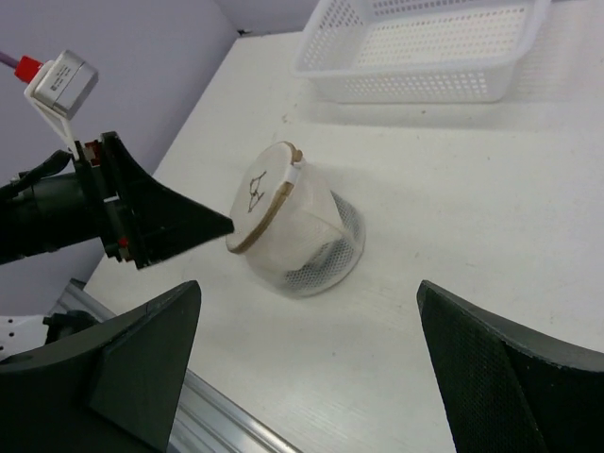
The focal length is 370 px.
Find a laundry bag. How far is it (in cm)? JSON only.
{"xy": [300, 230], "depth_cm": 43.8}
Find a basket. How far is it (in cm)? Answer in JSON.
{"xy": [414, 86], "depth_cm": 51.5}
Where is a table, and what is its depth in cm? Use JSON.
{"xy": [492, 236], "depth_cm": 43.1}
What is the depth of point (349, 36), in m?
0.668
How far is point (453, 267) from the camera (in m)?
0.436
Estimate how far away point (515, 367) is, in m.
0.077
